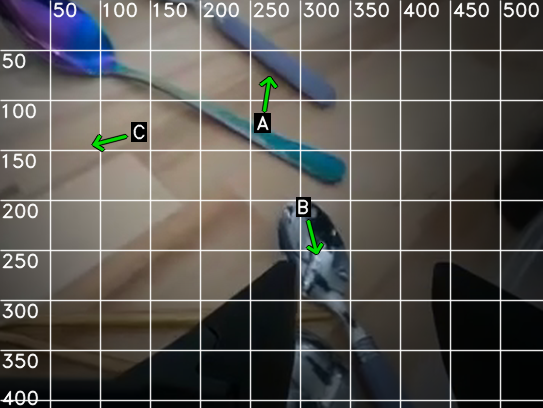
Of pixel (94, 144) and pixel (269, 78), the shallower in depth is pixel (94, 144).
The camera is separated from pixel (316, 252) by 23.7 cm.
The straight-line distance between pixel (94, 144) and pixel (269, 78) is 11.5 cm.
